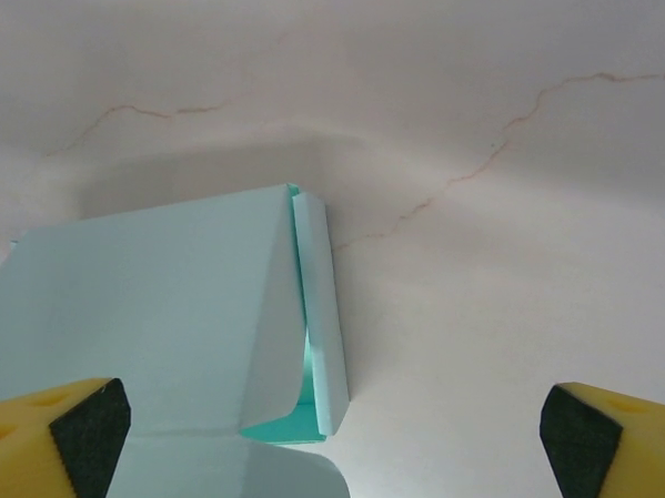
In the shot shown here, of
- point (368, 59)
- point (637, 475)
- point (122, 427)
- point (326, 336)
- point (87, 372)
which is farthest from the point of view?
point (368, 59)

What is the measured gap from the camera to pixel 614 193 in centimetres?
19.1

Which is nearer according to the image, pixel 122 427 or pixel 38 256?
pixel 122 427

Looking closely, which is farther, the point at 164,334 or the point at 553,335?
the point at 553,335

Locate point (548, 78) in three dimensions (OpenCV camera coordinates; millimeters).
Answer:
(99, -79, 199)

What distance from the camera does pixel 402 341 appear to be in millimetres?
211

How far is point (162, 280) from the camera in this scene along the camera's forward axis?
0.17m

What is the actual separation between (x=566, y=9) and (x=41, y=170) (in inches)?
11.84

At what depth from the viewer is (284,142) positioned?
228mm

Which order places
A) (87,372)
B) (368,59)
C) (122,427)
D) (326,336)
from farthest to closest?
(368,59)
(326,336)
(87,372)
(122,427)

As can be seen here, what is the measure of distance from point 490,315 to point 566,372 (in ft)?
0.13

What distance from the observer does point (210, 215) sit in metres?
0.19

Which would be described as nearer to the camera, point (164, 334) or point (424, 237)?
point (164, 334)

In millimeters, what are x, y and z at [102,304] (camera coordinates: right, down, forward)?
(-92, 22, 172)

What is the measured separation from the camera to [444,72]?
8.26 inches

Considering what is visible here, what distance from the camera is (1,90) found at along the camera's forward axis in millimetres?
274

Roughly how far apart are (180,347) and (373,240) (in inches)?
4.14

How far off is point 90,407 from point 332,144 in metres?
0.17

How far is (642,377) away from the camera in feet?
0.61

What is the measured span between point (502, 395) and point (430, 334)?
0.04 meters

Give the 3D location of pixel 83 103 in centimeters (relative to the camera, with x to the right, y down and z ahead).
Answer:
(-15.0, -8.8, 25.8)

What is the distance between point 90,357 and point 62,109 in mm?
180

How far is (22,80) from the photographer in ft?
0.89
